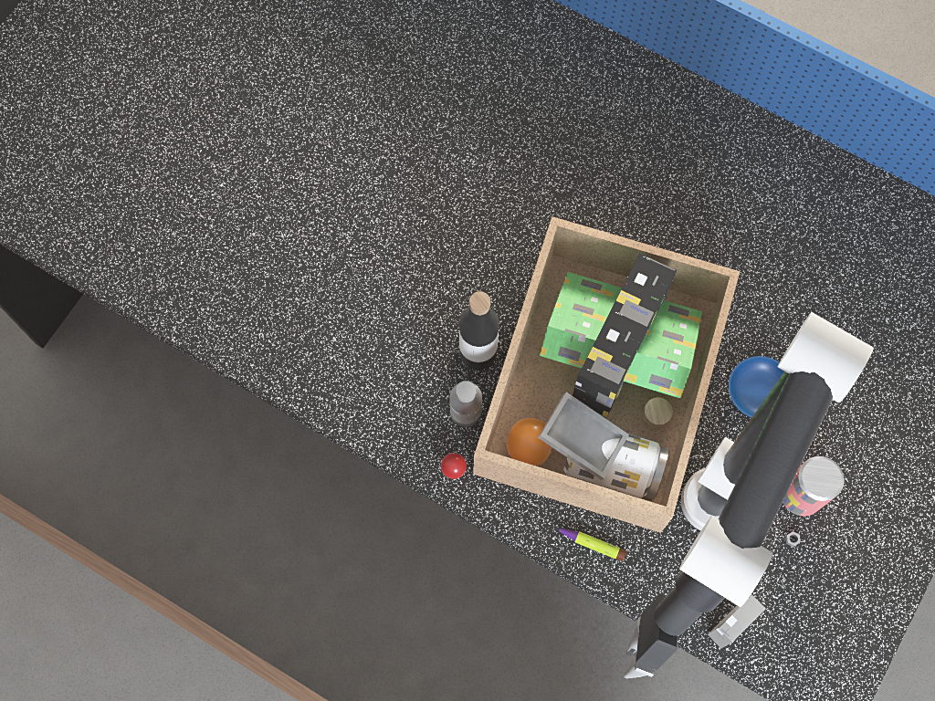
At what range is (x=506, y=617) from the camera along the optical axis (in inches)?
113.38

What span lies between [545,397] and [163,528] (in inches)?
47.74

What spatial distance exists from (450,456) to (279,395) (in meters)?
0.29

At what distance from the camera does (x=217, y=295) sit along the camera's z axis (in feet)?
7.02

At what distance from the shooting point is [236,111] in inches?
88.32

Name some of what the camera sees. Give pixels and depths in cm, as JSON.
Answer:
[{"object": "bottle", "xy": [478, 332], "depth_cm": 195.2}, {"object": "box", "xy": [736, 622], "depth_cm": 189.0}]

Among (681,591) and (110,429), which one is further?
(110,429)

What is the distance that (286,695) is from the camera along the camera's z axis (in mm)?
2826

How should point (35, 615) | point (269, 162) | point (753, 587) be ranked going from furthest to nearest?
point (35, 615) > point (269, 162) > point (753, 587)

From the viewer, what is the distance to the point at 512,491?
2.04 metres

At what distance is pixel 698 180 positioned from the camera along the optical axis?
220.6 centimetres

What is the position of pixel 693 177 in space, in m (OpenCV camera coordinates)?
(0.377, -0.289, 2.208)

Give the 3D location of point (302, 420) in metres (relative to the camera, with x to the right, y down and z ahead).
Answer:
(-0.258, 0.110, 2.075)

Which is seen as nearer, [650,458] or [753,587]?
[753,587]

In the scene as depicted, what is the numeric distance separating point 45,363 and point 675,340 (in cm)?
166.6

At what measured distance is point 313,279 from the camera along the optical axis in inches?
84.56

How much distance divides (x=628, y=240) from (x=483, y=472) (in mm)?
421

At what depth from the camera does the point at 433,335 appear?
2.12 metres
